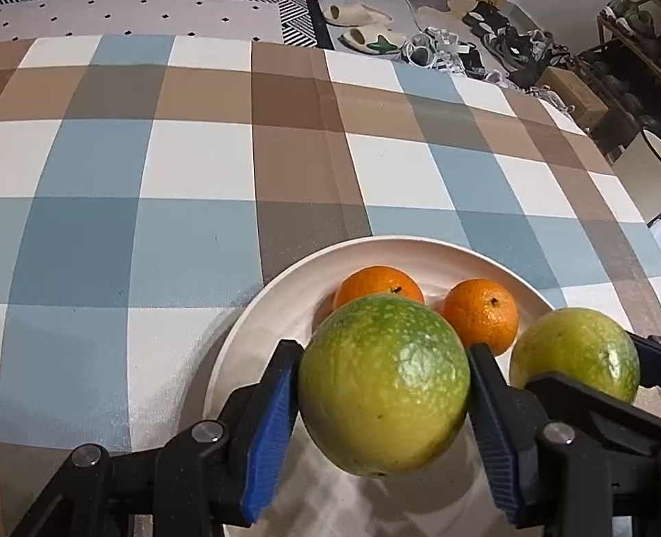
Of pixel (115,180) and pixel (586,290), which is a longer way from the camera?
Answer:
pixel (586,290)
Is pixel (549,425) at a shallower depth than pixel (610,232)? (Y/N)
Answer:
Y
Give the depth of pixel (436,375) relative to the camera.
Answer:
about 3.8 inches
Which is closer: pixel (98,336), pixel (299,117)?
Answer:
pixel (98,336)
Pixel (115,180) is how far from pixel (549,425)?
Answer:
about 9.0 inches
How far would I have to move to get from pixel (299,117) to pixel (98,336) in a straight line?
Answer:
about 7.6 inches
